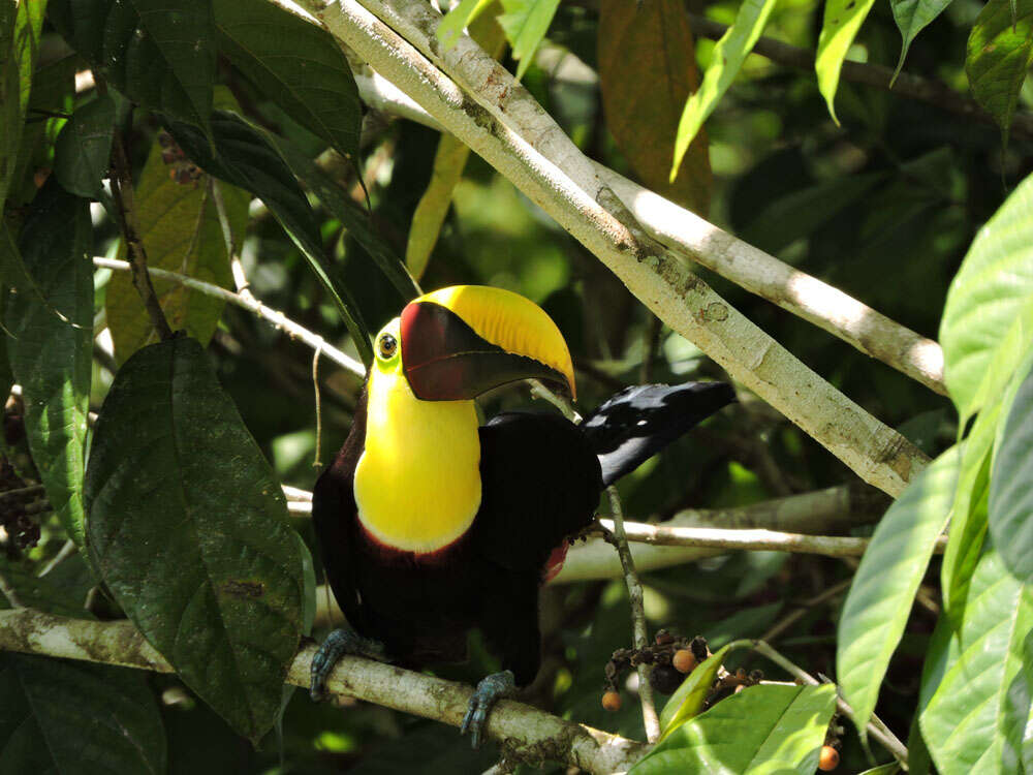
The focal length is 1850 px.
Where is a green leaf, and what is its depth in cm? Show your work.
Location: (194, 533)
Opposite edges: (142, 350), (256, 738)
Size in the image = √((256 − 142)² + (738 − 350)²) = 404 px
True size ≈ 26.3 cm
Depth = focal length × true size / size in the image = 1850 × 26.3 / 404 = 120.4 cm
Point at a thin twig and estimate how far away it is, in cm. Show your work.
Location: (751, 538)
Opposite edges: (602, 523), (943, 548)
Size in the image = √((943 − 602)² + (548 − 523)²) = 342 px
True size ≈ 23.8 cm
Depth = focal length × true size / size in the image = 1850 × 23.8 / 342 = 128.7 cm
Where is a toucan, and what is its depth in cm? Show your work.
Location: (472, 487)
Opposite edges: (317, 698), (556, 326)
Size in the image = √((556 − 317)² + (698 − 326)²) = 442 px
True size ≈ 33.2 cm
Depth = focal length × true size / size in the image = 1850 × 33.2 / 442 = 139.0 cm
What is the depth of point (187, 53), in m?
1.180
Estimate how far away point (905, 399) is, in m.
1.850
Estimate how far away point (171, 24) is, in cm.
118.5
